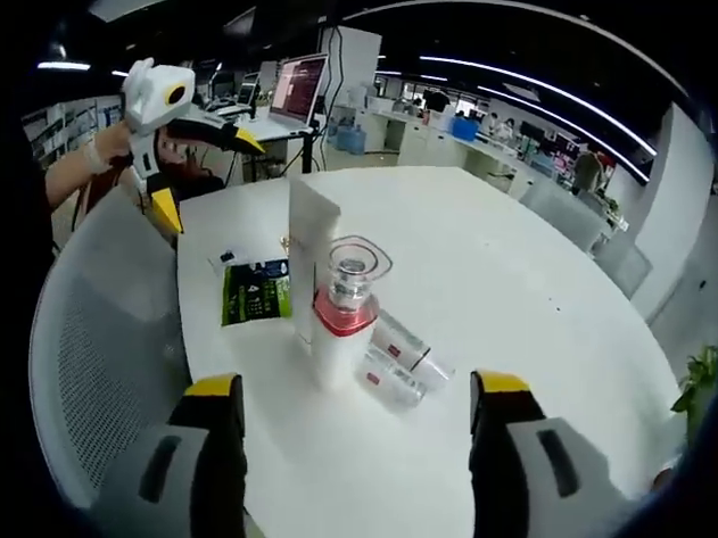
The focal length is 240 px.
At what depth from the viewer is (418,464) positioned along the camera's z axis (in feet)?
0.563

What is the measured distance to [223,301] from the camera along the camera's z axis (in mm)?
285

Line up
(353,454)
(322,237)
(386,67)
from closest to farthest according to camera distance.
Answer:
(322,237)
(353,454)
(386,67)

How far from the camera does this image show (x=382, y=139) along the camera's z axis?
3.496 meters

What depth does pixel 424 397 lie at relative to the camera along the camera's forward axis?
0.231 meters

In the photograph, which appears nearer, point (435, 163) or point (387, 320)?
point (387, 320)

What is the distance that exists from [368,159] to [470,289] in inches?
131.81

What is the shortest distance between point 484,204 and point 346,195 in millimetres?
473

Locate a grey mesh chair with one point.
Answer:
(99,339)

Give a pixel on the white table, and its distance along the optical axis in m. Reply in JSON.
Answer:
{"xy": [509, 258], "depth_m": 0.474}

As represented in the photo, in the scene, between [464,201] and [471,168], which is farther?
[471,168]

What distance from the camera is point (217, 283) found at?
30.8 centimetres

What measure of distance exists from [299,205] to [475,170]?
3.501 meters

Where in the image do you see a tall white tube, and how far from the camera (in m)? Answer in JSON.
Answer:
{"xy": [312, 241], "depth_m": 0.158}

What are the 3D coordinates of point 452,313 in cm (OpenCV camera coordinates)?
(13.7, 6.5, 33.1)

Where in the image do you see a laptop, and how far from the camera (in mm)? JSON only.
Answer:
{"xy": [295, 88], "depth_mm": 577}

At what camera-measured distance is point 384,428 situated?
201mm

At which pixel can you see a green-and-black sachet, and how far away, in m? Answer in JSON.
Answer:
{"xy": [256, 292], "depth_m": 0.304}

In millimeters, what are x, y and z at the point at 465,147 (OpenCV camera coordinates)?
(1271, -1449, 2384)

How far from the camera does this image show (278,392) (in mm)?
214

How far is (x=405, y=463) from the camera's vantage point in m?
0.172

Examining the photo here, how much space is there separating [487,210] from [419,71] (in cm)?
574.6
